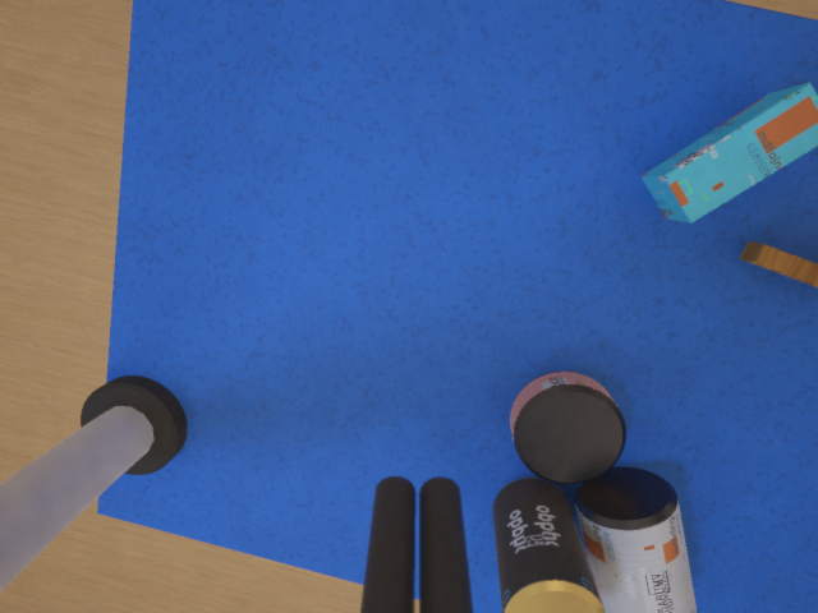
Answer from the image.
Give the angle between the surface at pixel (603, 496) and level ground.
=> 90 degrees
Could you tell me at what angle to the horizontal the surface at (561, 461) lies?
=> 0 degrees
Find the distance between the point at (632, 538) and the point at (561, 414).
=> 96 mm
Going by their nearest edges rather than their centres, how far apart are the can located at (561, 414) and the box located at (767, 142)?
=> 133 mm
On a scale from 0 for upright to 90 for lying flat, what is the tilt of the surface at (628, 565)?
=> 70 degrees
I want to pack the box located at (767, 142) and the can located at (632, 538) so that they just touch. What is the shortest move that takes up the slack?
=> 198 mm
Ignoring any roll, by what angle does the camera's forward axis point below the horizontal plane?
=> 75 degrees
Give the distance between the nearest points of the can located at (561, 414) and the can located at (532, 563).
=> 15 mm
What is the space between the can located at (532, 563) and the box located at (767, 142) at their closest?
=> 233 mm
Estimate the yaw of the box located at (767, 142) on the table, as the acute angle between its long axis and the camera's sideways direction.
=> 35 degrees
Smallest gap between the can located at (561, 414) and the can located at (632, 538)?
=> 9 mm
